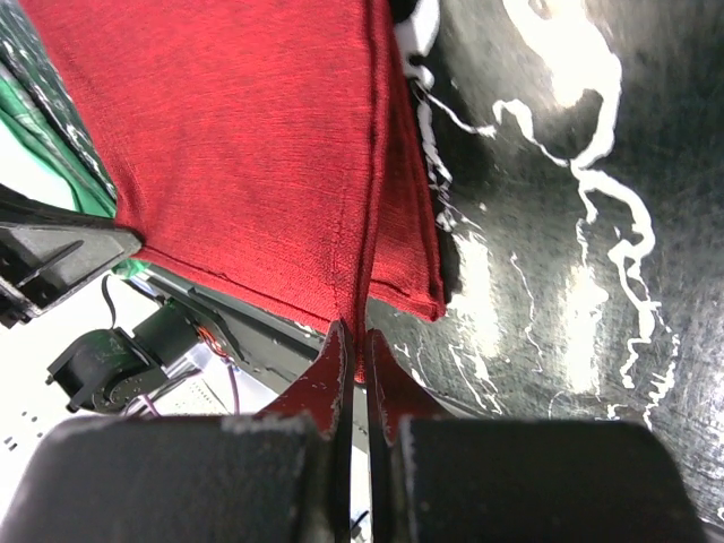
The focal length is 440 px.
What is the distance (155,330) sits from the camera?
50.8cm

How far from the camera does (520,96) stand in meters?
0.112

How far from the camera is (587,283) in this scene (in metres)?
0.134

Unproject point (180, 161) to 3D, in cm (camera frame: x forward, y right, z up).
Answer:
(23.9, -10.1, 6.3)

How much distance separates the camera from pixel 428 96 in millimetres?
131

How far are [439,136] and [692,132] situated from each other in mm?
66

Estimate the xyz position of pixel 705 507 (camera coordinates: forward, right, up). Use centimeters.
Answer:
(16.2, 12.5, -8.5)

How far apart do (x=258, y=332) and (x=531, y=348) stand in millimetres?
292

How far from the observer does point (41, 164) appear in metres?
0.441

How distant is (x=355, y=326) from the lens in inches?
5.61

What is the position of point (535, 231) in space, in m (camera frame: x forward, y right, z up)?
(0.135, 0.052, 0.014)

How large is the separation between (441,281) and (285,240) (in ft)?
0.249

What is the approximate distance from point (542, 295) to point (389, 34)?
3.75 inches

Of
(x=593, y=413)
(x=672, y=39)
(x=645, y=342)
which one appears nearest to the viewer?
(x=672, y=39)

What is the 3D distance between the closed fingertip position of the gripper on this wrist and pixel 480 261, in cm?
5.1

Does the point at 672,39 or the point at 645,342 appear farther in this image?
the point at 645,342

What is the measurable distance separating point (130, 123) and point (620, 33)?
0.841 ft

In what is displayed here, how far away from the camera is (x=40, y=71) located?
36.6 cm

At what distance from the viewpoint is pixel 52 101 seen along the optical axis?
15.70 inches

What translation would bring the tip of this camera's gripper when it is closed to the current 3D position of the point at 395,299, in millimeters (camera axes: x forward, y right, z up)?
(43, 14, 9)

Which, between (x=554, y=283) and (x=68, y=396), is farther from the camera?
(x=68, y=396)

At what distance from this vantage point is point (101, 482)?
0.100 ft

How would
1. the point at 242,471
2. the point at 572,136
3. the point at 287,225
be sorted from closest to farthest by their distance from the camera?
the point at 242,471 → the point at 572,136 → the point at 287,225

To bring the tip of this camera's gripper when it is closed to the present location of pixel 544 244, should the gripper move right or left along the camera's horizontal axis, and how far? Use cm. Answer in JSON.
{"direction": "right", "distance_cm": 5.7}

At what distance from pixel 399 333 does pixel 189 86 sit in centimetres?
15.6

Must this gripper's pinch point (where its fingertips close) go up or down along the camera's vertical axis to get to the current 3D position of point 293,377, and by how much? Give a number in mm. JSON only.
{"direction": "down", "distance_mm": 78}

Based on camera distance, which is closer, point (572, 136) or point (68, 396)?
point (572, 136)
